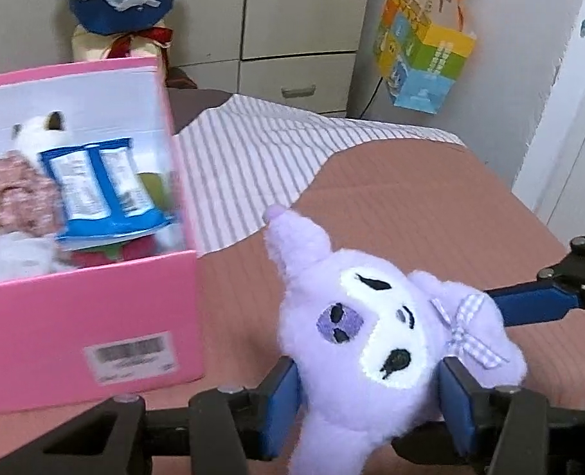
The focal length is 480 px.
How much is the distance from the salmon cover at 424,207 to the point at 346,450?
Around 35.8 cm.
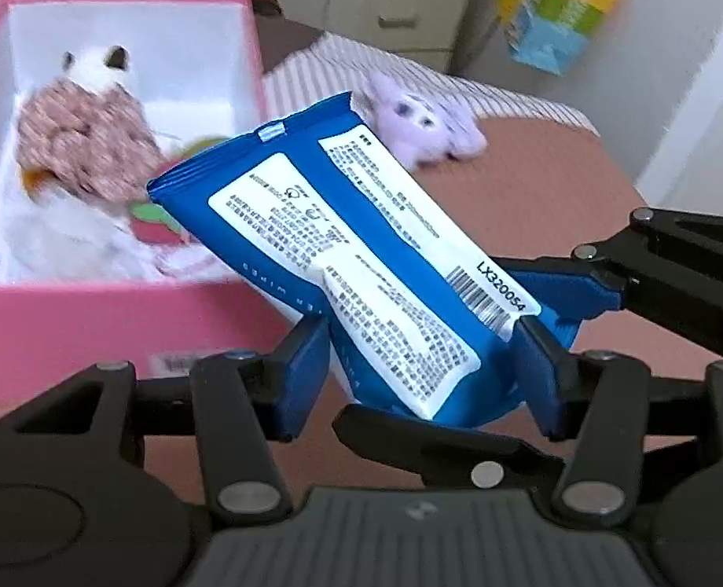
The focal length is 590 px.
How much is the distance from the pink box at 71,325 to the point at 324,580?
Around 22.4 cm.
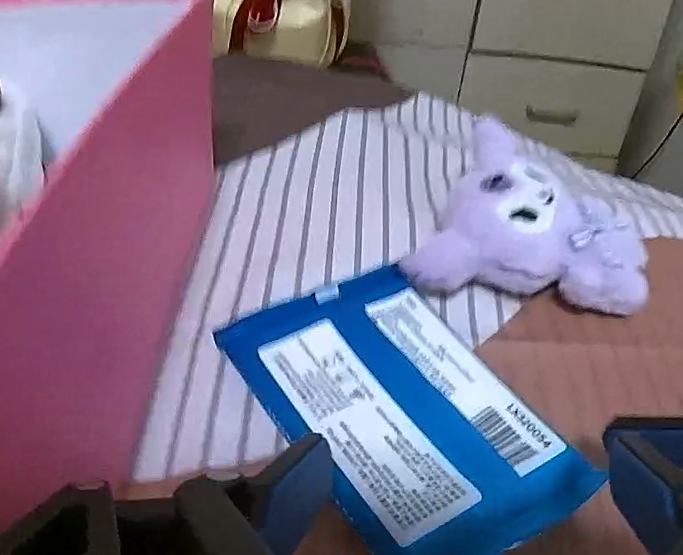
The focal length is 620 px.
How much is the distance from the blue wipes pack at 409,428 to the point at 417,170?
Around 17.9 cm.
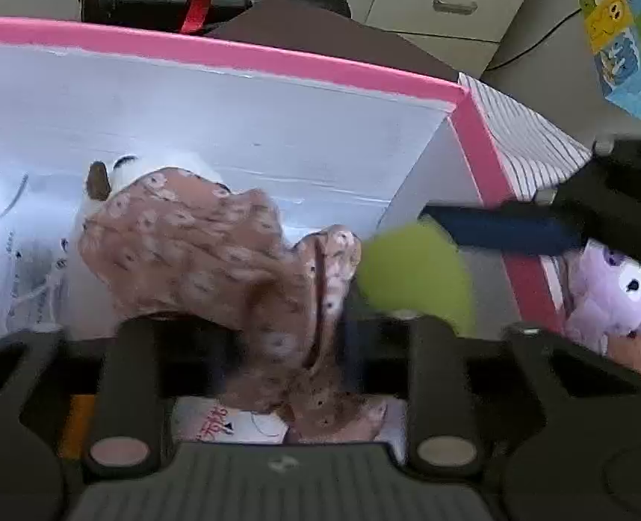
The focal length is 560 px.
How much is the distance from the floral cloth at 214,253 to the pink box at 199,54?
Around 10.0 cm.
